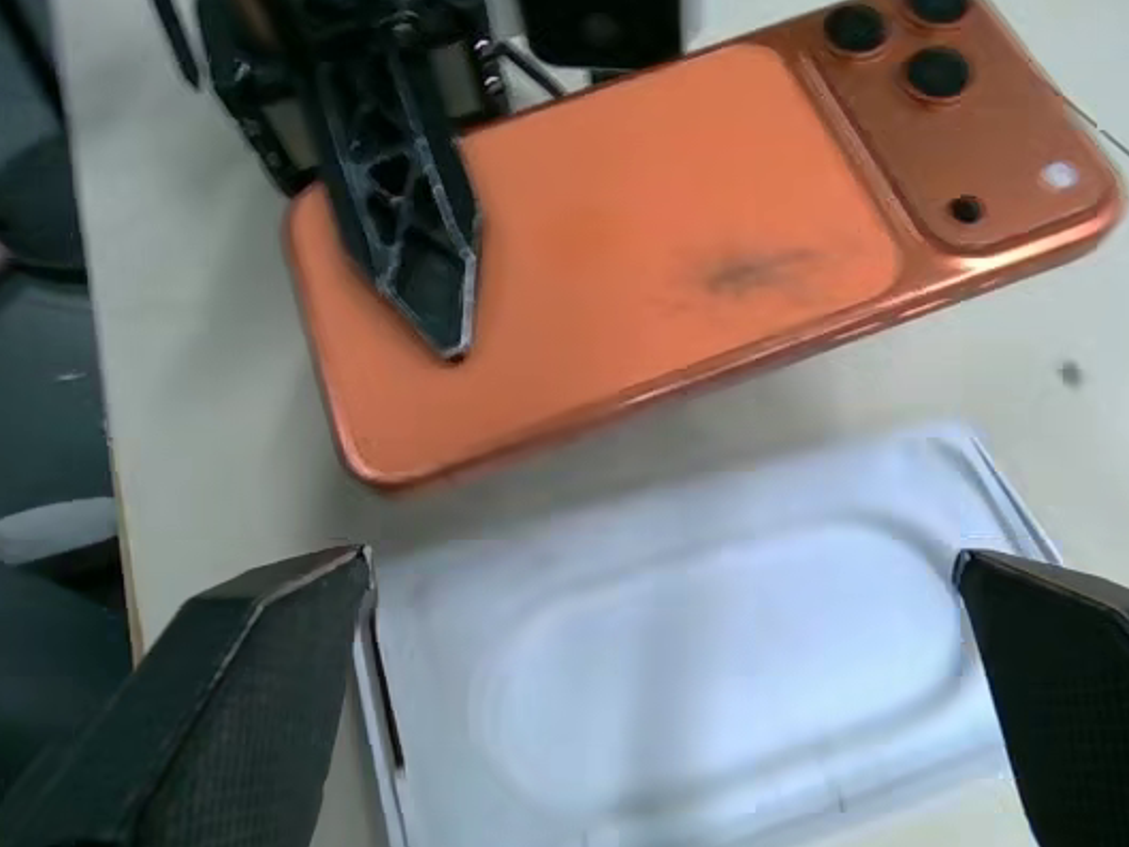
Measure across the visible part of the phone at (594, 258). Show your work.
Actual size ≈ 15.5 cm
Opposite edges: (315, 355), (1059, 97)
Size in pixels = √((1059 - 315)² + (355 - 97)²) = 787 px
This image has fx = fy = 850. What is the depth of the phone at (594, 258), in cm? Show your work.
Depth = focal length × actual size / size in pixels = 850 × 15.5 / 787 = 16.7 cm
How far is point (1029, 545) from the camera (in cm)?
23.5
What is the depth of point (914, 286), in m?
0.155
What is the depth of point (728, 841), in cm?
18.9
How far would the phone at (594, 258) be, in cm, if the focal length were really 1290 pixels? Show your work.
Depth = focal length × actual size / size in pixels = 1290 × 15.5 / 787 = 25.4 cm
